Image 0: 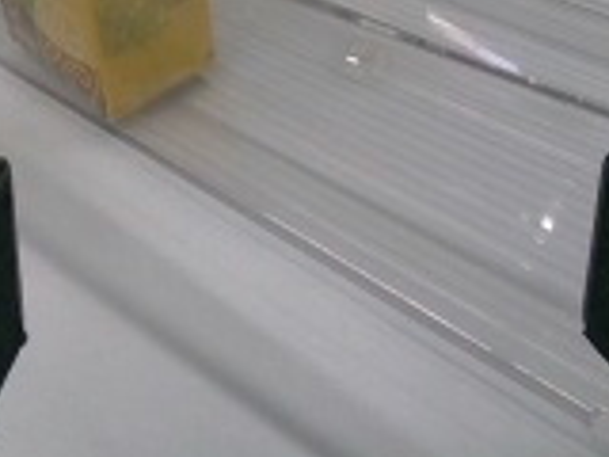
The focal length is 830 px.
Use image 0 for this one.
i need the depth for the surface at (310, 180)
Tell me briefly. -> Roughly 21.4 centimeters.
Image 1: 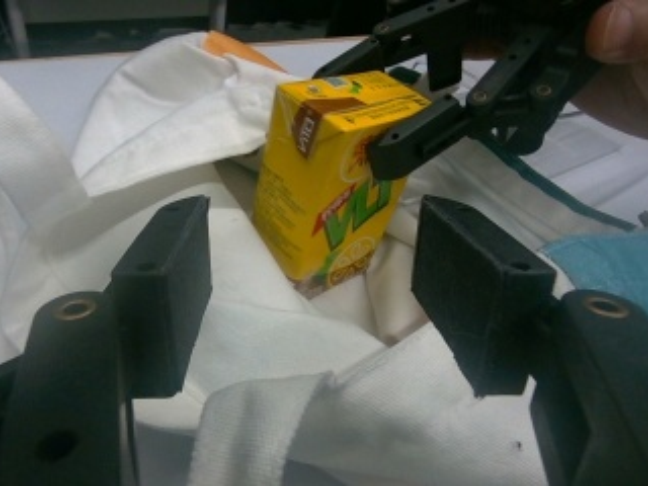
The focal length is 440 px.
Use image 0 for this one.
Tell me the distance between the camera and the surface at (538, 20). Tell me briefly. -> Close to 28.4 centimeters.
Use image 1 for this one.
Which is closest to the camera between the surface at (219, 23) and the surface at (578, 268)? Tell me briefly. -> I'd say the surface at (578, 268).
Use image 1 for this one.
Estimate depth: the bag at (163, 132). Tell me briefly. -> About 19.6 centimeters from the camera.
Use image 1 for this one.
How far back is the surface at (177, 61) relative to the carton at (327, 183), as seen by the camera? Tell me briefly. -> About 4.5 centimeters further away.
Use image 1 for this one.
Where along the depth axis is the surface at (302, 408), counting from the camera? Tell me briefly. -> That's 9.4 centimeters.
